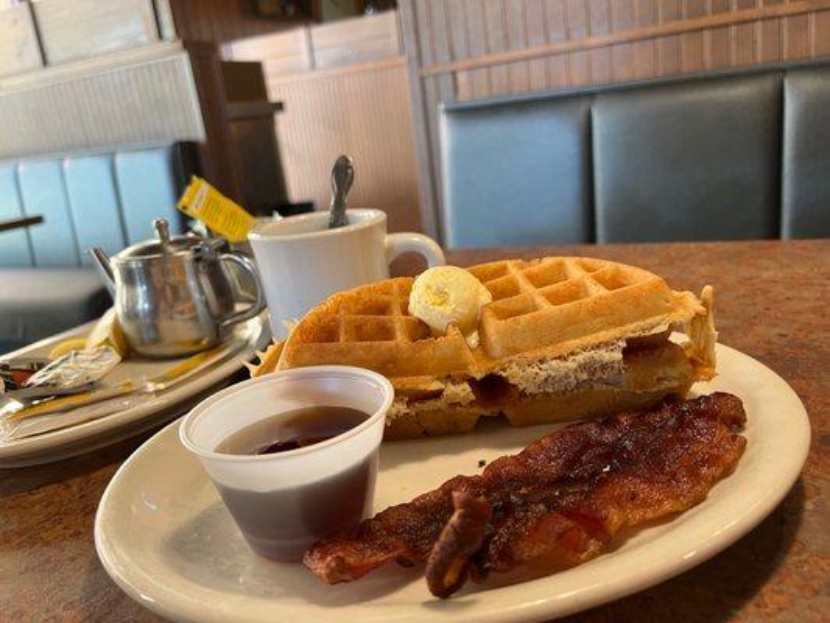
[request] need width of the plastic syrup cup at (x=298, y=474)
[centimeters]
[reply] 6.3 centimeters
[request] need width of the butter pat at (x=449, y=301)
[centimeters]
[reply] 3.2 centimeters
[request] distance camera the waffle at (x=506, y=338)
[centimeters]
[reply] 45.8 centimeters
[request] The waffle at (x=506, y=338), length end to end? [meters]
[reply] 0.194 meters
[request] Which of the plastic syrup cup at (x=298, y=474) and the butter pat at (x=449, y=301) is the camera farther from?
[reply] the butter pat
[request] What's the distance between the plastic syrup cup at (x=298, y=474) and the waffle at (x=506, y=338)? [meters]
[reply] 0.121 meters
